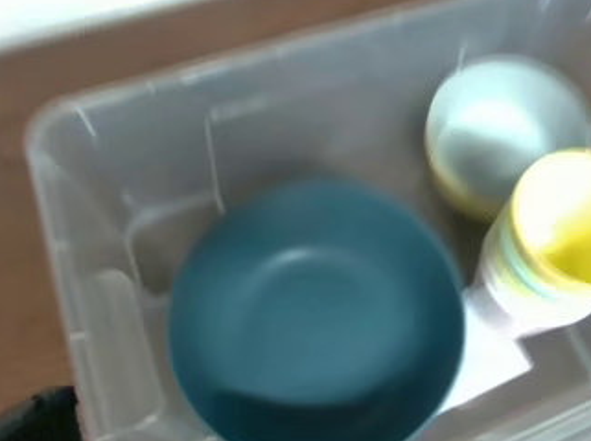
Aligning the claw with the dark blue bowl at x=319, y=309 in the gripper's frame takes 2.3 cm to the left and 16.2 cm down.
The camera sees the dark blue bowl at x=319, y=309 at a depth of 39.1 cm.
